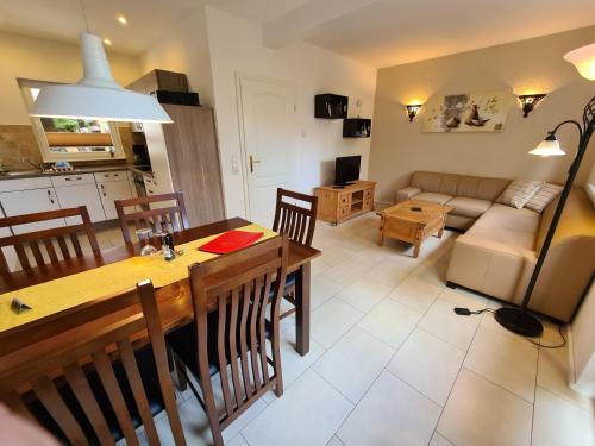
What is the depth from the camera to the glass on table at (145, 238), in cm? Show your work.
Edge pixels: (147, 227), (147, 254)
Actual size across the view ≈ 15.3 cm
Size in pixels = 254 − 227 = 27 px
Focal length ≈ 250 px
Depth = focal length × actual size / size in pixels = 250 × 15.3 / 27 = 141.7 cm
